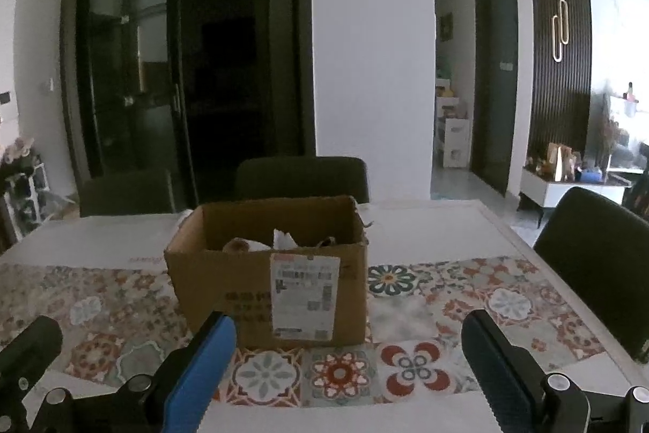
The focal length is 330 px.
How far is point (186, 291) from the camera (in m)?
0.358
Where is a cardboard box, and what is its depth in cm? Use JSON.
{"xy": [209, 278], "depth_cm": 35.1}
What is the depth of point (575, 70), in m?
2.123
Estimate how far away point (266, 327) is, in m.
0.388
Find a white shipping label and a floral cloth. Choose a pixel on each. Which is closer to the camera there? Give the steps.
White shipping label: pixel (305, 283), depth ≈ 36.2 cm
Floral cloth: pixel (120, 322), depth ≈ 43.0 cm
Depths: 36.2 < 43.0
Answer: white shipping label
